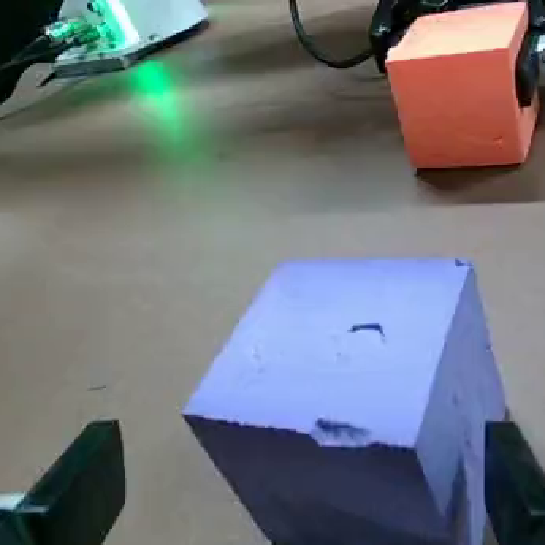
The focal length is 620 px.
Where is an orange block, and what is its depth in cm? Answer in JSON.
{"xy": [463, 86], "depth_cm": 29.3}
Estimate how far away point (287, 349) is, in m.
0.152
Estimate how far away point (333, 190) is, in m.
0.344
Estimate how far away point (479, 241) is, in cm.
26.5
